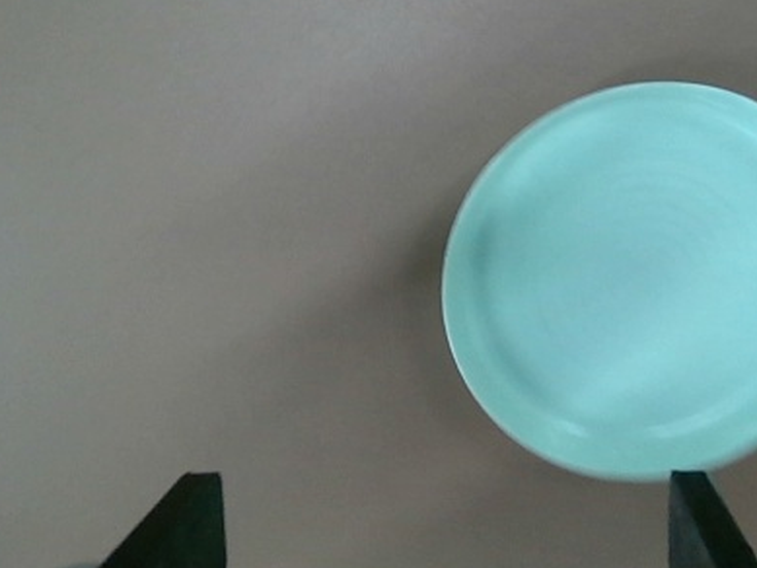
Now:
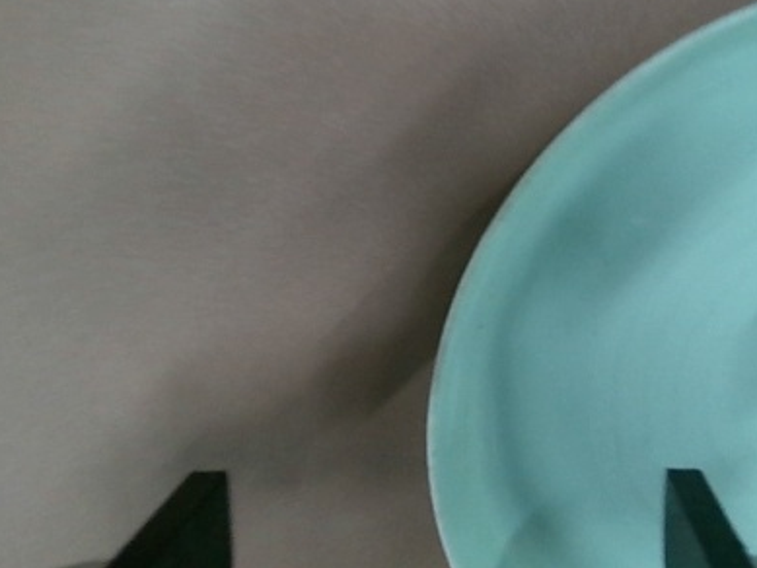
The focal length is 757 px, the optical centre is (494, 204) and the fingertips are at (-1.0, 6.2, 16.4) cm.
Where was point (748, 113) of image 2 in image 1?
[612, 136]
